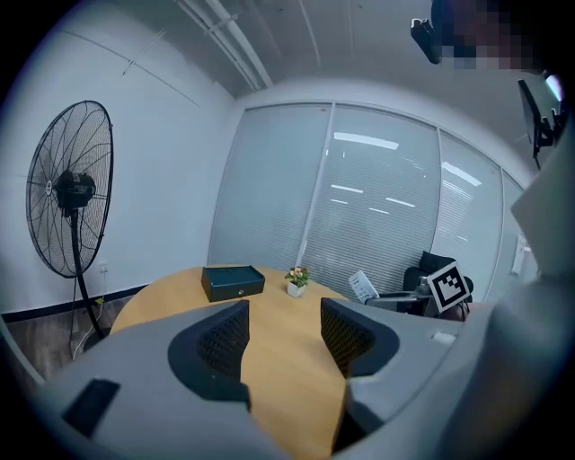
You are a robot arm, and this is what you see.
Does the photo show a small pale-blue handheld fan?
no
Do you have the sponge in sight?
no
Give me the range from the camera to the small potted plant. Roughly is fine. Use a full sentence. If it isn't there, say None.
The small potted plant lies at roughly 0.64 m from the camera.
